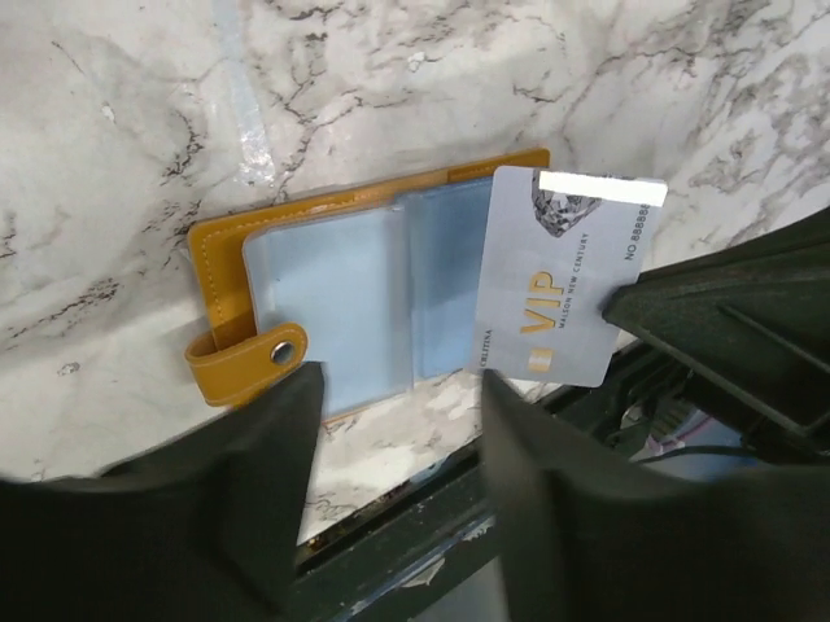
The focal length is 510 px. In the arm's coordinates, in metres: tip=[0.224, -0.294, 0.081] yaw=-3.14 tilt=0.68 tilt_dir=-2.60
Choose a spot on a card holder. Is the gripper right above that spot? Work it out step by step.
Card holder: at (235, 362)
Spot straight below the gripper: (314, 303)
Error right in the picture ≈ -0.034 m
Error up in the picture ≈ -0.008 m
Picture right, in the arm's axes = (cos(yaw), sin(yaw)) = (cos(-3.14), sin(-3.14)) = (-1.000, -0.002)
Picture up, in the arm's axes = (-sin(yaw), cos(yaw)) = (0.002, -1.000)
Move = error right · picture right + error up · picture up = -0.034 · (-1.000, -0.002) + (-0.008) · (0.002, -1.000) = (0.034, 0.008) m
Goal = tip + move = (0.224, -0.294) + (0.034, 0.008) = (0.258, -0.286) m
Length of the move = √(0.034² + 0.008²) = 0.035 m
Lined up (within 0.02 m)? 0.035 ≥ 0.02, so no
